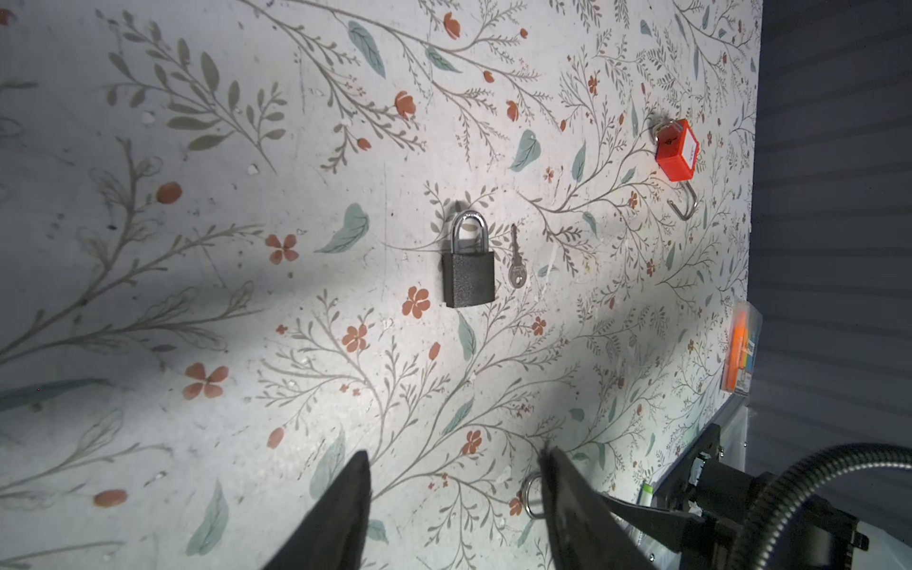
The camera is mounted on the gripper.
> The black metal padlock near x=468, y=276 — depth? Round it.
18cm
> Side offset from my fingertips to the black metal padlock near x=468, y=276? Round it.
1cm right
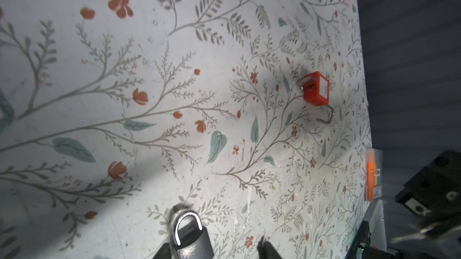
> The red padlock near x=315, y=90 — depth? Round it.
27cm
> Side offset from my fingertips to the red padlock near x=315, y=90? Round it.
16cm right
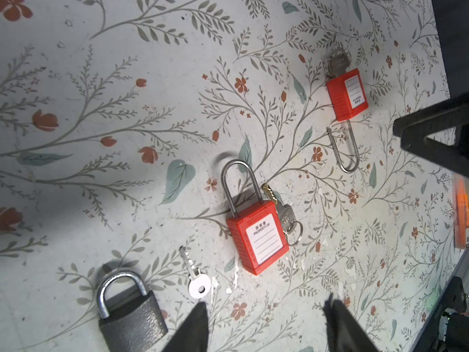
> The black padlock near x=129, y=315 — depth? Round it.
14cm
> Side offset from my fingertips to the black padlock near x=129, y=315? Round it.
8cm left
